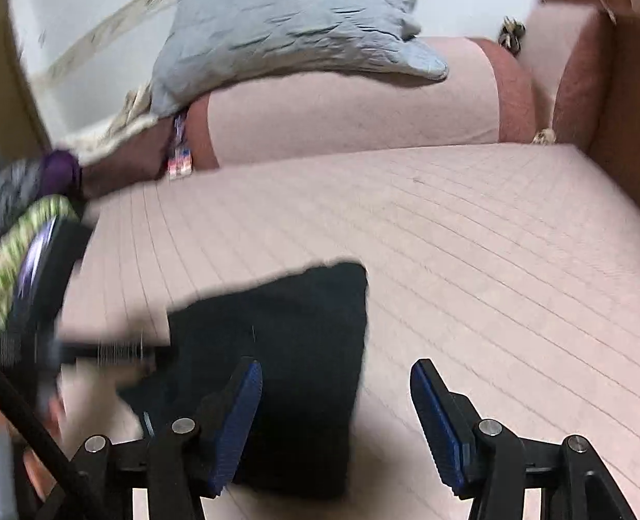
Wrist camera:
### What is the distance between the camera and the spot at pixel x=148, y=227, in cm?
49.0 centimetres

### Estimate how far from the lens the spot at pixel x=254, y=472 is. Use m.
0.179 metres

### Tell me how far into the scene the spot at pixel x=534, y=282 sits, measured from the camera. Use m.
0.257 metres

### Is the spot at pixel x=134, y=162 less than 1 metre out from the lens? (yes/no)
Yes

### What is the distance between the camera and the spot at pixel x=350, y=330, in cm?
25.6 centimetres

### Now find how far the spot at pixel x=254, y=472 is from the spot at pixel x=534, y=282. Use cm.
29.4 centimetres

